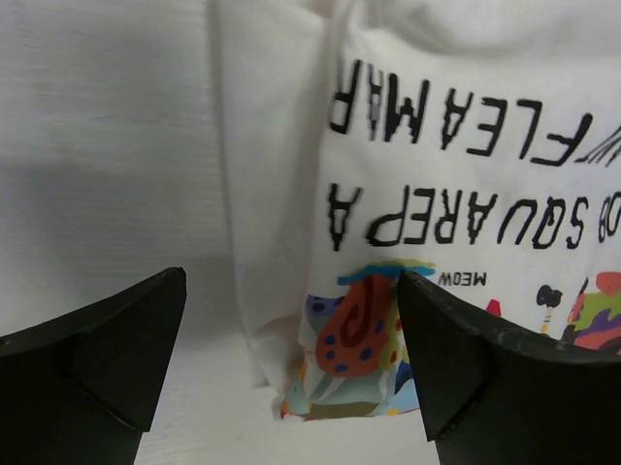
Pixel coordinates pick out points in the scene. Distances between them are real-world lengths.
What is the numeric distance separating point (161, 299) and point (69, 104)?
6.9 centimetres

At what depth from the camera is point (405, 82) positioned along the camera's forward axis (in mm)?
125

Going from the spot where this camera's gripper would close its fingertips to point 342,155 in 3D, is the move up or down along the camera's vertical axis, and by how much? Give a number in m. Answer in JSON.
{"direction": "up", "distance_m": 0.043}

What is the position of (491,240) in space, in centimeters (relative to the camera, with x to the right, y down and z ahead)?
(7.8, 0.2, 15.7)

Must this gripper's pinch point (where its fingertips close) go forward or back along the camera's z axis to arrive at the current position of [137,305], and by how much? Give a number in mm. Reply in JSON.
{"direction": "back", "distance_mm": 41}

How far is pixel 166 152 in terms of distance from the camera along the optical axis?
0.450ft

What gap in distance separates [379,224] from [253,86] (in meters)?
0.066

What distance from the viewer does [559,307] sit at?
0.576 feet

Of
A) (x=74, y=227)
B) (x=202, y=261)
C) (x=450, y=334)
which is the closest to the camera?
(x=450, y=334)

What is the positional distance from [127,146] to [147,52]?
3.2 cm

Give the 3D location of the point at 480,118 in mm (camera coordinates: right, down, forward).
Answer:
(65, -43, 138)

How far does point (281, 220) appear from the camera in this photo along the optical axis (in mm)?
155

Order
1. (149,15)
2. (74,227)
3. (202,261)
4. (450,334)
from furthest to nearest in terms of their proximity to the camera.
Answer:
1. (202,261)
2. (74,227)
3. (149,15)
4. (450,334)

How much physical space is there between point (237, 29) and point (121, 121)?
4.9cm

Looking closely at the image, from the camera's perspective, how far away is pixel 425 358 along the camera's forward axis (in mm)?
114

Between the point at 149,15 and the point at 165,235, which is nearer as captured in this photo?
the point at 149,15

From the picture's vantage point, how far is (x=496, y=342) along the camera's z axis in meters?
0.077

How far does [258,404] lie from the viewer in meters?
0.226

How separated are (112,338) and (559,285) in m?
0.182

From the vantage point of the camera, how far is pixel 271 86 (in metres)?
0.134

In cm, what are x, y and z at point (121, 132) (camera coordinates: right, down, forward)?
(-6.2, -3.6, 12.9)

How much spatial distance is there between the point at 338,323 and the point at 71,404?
89mm

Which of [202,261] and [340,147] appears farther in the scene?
[202,261]

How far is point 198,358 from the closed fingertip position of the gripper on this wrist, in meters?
0.079

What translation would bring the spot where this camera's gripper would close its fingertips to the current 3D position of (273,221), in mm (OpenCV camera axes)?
(-7, -23, 6)

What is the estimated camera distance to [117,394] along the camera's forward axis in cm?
9.8

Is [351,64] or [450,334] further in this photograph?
[351,64]
